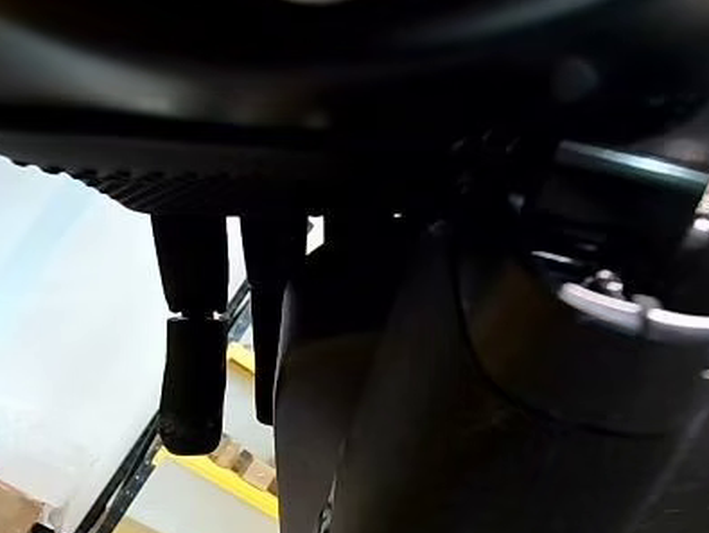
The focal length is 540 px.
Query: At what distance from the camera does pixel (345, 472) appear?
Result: 0.079 m
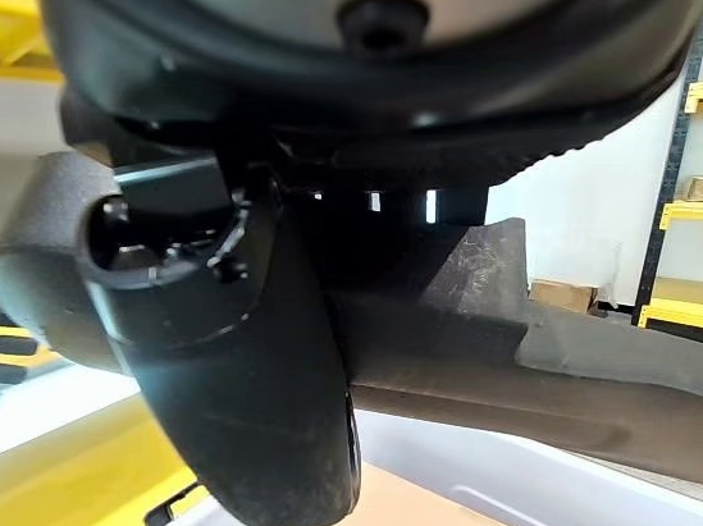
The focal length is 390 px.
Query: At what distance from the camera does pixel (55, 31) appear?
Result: 0.049 m
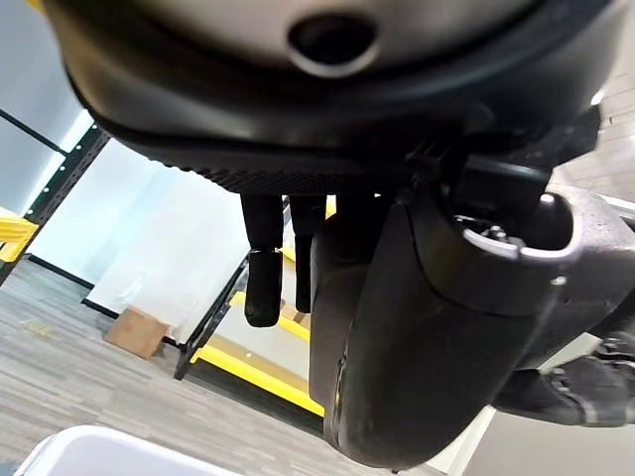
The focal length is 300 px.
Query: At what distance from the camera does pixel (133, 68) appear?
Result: 0.044 m
